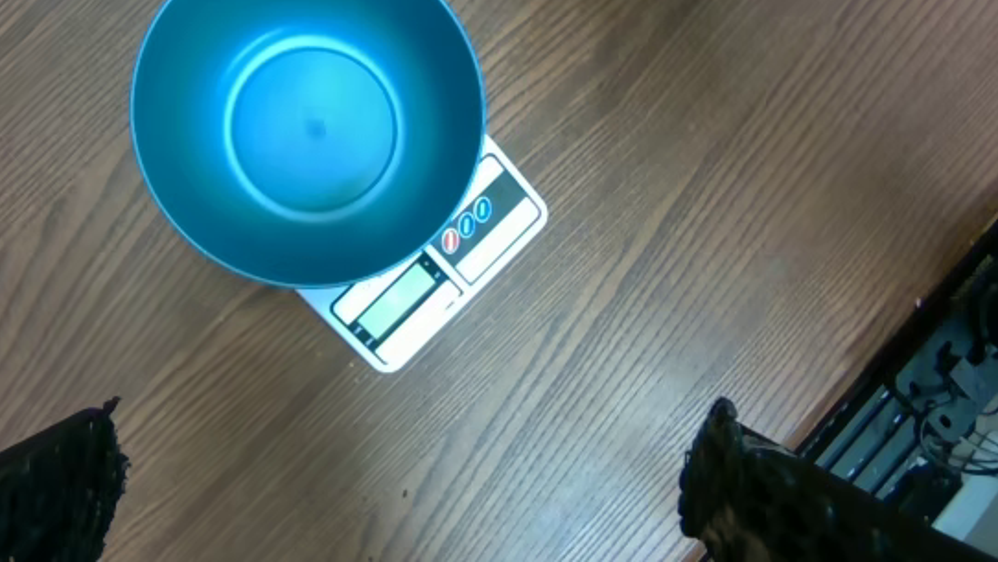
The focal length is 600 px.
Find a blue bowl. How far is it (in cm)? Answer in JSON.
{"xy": [306, 111], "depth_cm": 34.3}
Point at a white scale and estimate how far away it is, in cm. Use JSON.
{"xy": [440, 258], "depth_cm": 37.9}
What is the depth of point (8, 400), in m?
0.362
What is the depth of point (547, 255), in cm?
40.8
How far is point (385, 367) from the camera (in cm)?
38.3
